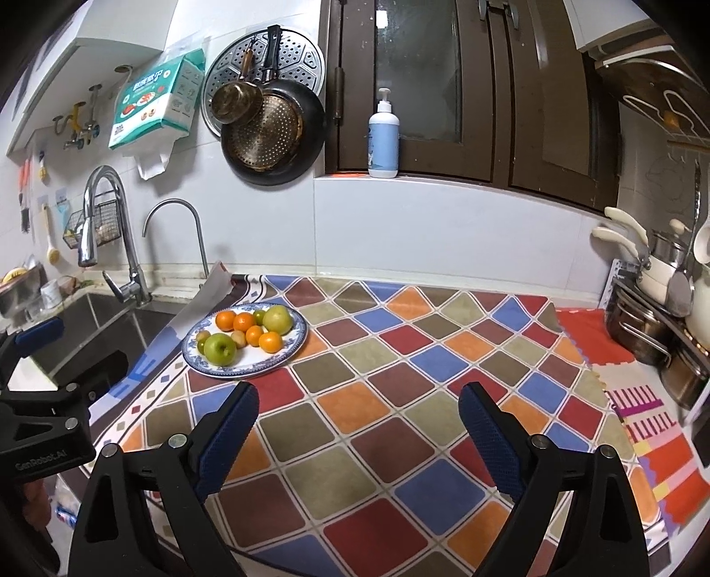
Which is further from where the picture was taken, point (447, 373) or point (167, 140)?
point (167, 140)

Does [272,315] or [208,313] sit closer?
[272,315]

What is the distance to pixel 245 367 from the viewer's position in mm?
364

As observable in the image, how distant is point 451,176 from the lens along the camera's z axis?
20.55 inches

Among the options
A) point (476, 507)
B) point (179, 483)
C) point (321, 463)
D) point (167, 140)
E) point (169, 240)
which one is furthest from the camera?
point (169, 240)

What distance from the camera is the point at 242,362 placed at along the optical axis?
38.3 cm

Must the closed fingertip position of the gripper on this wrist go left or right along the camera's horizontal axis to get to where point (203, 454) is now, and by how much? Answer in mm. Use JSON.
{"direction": "left", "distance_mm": 47}

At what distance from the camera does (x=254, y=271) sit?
59.6cm

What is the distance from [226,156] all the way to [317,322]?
393 mm

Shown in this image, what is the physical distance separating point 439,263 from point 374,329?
0.655 ft

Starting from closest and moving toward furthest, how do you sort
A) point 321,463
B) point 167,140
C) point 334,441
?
1. point 321,463
2. point 334,441
3. point 167,140

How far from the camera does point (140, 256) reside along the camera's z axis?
2.090ft

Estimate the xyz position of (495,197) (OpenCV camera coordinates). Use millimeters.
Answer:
(270, -213, 464)

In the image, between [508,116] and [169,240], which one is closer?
[508,116]

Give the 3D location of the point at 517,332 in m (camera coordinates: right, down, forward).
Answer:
(0.309, 0.052, 0.470)

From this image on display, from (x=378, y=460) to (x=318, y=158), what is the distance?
53.4 cm

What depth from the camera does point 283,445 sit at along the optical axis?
26.5cm

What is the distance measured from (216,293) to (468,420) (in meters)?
0.57

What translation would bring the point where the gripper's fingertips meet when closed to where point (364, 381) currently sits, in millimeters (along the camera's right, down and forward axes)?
(6, 67, 233)

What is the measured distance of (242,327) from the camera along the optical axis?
424mm

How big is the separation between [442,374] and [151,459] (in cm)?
37.5

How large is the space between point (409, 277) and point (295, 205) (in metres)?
0.28

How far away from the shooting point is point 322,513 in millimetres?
197

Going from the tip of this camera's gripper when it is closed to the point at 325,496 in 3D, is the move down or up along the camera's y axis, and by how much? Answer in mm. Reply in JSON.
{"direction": "down", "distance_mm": 146}

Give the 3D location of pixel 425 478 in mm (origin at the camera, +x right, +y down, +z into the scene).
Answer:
(67, 175, 232)

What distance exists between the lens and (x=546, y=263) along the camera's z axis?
50.5cm

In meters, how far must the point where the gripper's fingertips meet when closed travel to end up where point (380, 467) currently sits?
0.18
